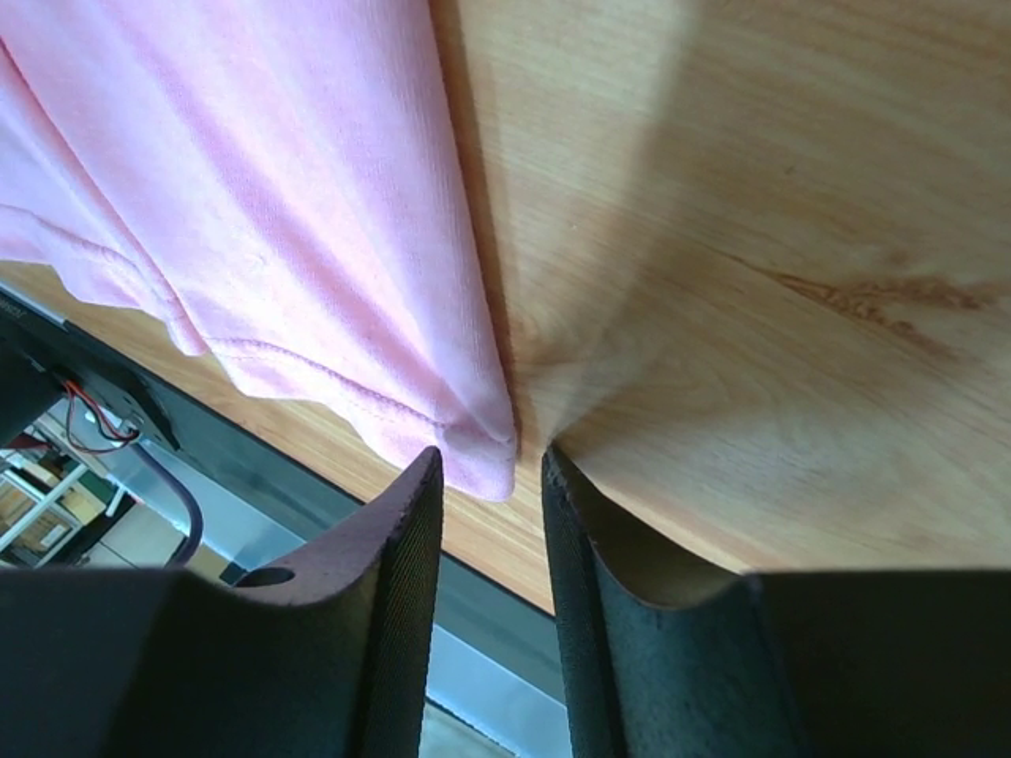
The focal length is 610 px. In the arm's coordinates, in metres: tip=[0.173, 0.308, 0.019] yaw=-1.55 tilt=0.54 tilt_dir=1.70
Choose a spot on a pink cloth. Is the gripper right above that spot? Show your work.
Pink cloth: at (233, 169)
Spot straight below the gripper: (494, 459)
Error right in the picture ≈ -0.057 m
Error up in the picture ≈ 0.062 m
Picture right, in the arm's axes = (cos(yaw), sin(yaw)) = (cos(-1.55), sin(-1.55)) = (0.021, -1.000)
Picture up, in the arm's axes = (-sin(yaw), cos(yaw)) = (1.000, 0.021)
Move = error right × picture right + error up × picture up = -0.057 × (0.021, -1.000) + 0.062 × (1.000, 0.021) = (0.061, 0.058) m
Target = tip + move = (0.173, 0.308) + (0.061, 0.058) = (0.234, 0.366) m
Length of the move = √(0.061² + 0.058²) = 0.084 m
Lined up (within 0.02 m)? 0.084 ≥ 0.02, so no
